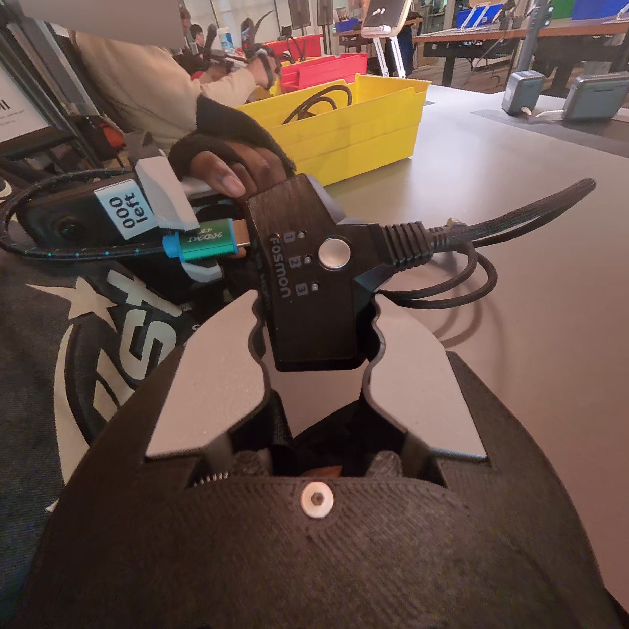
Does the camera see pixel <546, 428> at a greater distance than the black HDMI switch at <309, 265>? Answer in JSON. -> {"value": true}
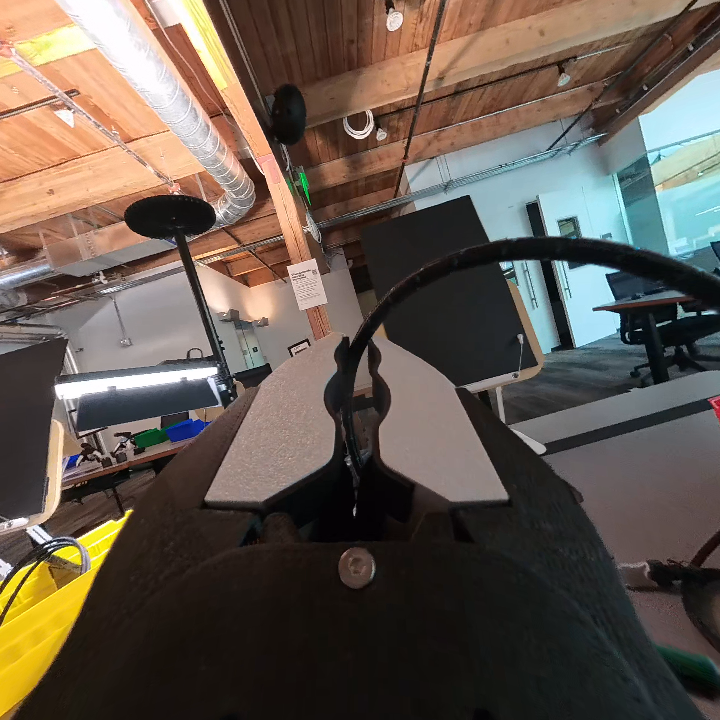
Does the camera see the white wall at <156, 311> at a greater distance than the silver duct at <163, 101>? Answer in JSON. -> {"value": true}
